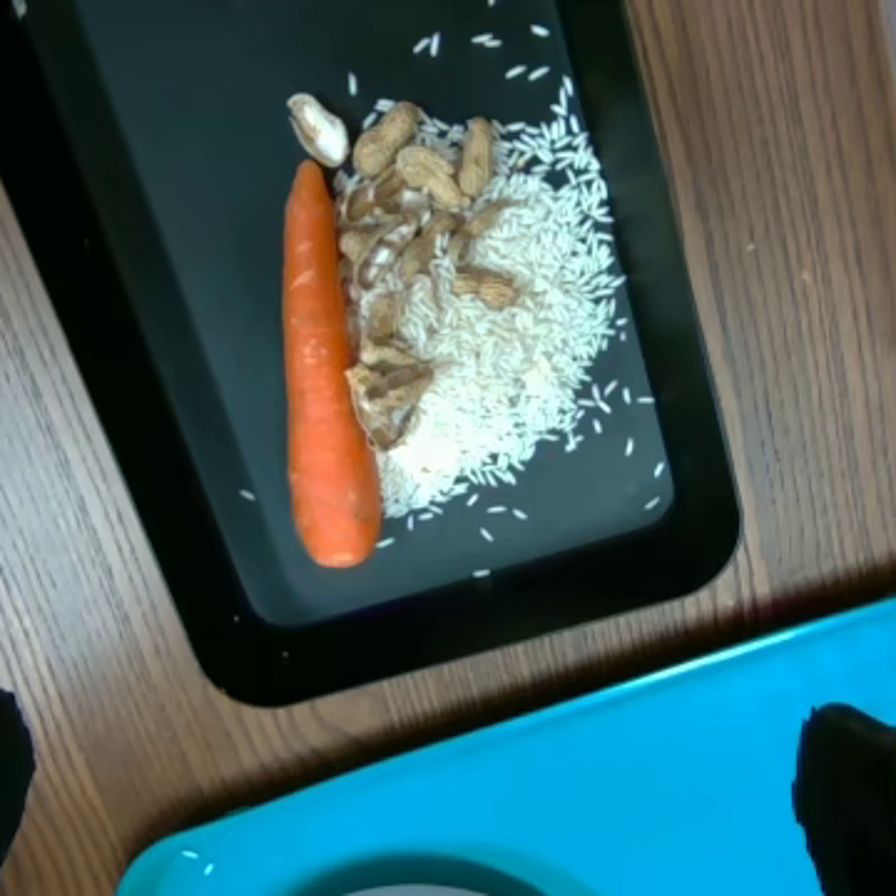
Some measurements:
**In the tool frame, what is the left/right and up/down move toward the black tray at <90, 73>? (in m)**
The sideways and vertical offset from the gripper's axis to the black tray at <90, 73> is 0.108 m to the left and 0.067 m up.

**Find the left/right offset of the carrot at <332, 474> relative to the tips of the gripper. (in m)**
The TCP must translate sideways to align with the carrot at <332, 474>, by 0.028 m to the left.

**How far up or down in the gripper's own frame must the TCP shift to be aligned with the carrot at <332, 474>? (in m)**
The TCP, moving up or down in the tool frame to center on the carrot at <332, 474>, needs to go 0.053 m down.

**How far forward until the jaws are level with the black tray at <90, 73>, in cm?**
Depth-wise, along the approach, the black tray at <90, 73> lies in front of the fingers by 22.3 cm.

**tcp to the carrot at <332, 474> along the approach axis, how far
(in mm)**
Along the gripper's pointing direction, the carrot at <332, 474> lies ahead of the fingertips by 166 mm.

